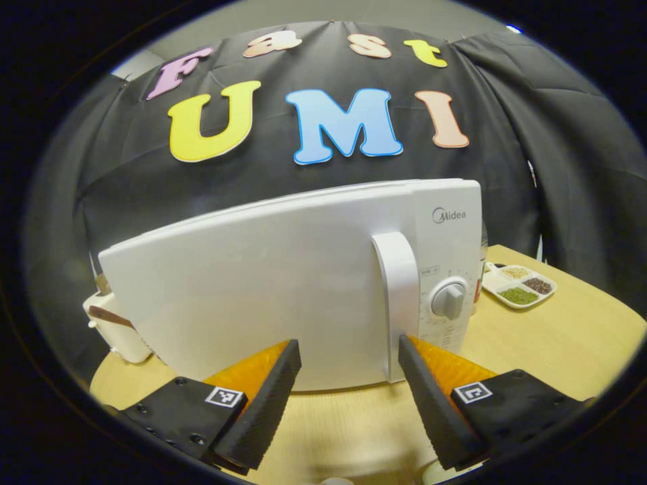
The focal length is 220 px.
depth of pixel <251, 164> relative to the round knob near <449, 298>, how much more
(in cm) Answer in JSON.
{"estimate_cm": 41.3}
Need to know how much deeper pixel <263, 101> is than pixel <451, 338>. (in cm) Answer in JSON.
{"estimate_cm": 35.1}
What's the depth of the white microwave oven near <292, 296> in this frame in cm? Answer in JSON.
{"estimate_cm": 17.2}
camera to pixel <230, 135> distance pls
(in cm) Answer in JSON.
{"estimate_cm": 55.9}
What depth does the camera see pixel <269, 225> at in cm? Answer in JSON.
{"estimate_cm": 15.6}
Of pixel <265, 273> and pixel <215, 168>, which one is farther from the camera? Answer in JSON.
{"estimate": "pixel <215, 168>"}
